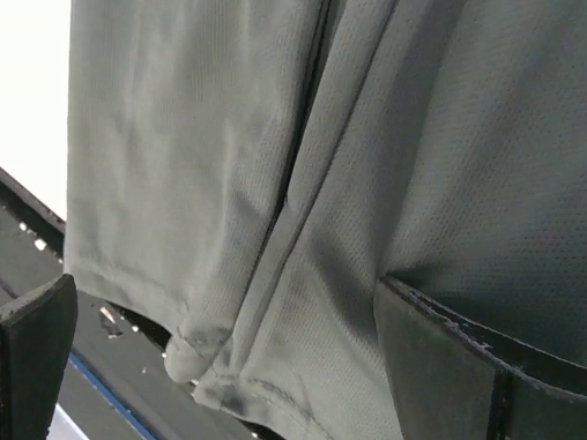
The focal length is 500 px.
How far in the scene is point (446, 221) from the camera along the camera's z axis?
0.449 feet

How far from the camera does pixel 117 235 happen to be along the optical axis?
0.216m

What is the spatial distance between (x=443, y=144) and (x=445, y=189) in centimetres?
1.2

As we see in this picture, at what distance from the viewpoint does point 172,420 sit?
24.6cm

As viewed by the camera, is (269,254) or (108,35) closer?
(269,254)

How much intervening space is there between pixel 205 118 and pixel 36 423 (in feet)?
0.349

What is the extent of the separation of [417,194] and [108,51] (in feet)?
0.431

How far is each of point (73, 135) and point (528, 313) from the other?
182 mm

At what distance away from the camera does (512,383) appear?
8.2 centimetres

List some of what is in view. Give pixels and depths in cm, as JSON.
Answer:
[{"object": "hem", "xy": [267, 401], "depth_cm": 19.1}]

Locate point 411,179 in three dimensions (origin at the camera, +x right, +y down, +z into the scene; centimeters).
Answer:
(3.1, -1.1, 13.9)

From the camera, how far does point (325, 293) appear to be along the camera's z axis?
0.161 m

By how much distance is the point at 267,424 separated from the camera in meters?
0.195

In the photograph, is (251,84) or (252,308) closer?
(251,84)

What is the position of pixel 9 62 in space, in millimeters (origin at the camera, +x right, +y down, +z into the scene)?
(-143, -80, 237)

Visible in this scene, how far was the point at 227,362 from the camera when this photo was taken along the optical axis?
19.3 centimetres

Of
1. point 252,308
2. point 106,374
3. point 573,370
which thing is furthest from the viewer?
point 106,374

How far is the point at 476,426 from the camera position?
92 mm
